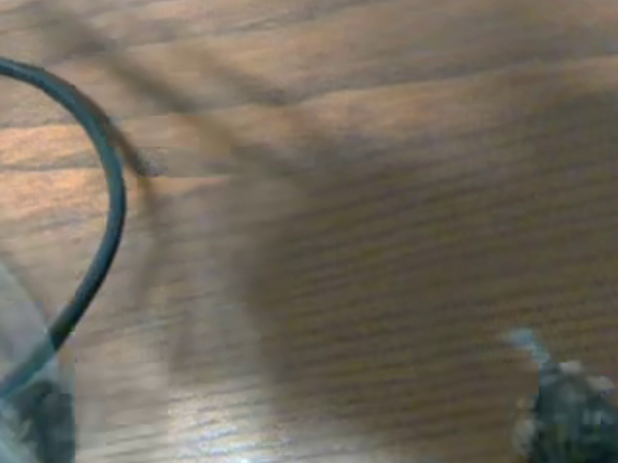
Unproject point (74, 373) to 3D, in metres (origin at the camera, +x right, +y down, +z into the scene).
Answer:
(-0.066, 0.040, 0.174)

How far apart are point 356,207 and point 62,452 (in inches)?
4.13

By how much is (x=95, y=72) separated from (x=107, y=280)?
68 millimetres

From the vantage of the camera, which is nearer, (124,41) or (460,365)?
(460,365)

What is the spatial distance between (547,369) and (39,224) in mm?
147

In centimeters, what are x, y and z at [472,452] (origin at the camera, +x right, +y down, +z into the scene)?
(3.9, 5.3, 15.4)

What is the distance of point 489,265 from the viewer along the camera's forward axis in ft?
0.54

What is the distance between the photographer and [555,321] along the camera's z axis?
6.24 inches

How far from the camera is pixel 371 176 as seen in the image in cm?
17.4

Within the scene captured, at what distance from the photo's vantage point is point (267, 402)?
16.4cm

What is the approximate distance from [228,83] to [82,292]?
75mm

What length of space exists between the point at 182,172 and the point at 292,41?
0.05 meters

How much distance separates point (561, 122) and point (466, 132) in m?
0.03

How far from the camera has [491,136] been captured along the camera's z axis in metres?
0.17

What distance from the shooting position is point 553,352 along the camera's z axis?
15.7 centimetres

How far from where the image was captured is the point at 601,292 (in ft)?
0.52

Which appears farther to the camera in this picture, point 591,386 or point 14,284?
point 14,284

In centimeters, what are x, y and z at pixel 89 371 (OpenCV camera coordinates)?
(-6.1, 3.9, 17.3)

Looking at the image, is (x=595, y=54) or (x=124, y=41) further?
(x=124, y=41)

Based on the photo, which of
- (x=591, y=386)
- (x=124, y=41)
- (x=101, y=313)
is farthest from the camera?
(x=124, y=41)

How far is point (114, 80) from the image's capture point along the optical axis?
0.636ft

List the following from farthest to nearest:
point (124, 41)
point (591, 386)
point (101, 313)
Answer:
point (124, 41)
point (101, 313)
point (591, 386)

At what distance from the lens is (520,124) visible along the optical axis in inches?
6.75
